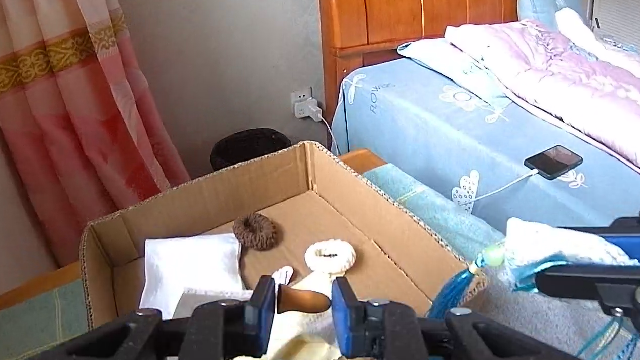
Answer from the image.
Suppose the camera faces due south. Is the brown scrunchie at pixel (255,231) on the east or west side of the charging phone?
Answer: east
Suppose the image were accidentally flipped horizontally. Would the brown scrunchie at pixel (255,231) then show up to the left or right of the charging phone?
Answer: right
Scanning upward from the bottom edge of the image, which of the brown scrunchie at pixel (255,231) or the charging phone do you hit last?
Answer: the charging phone
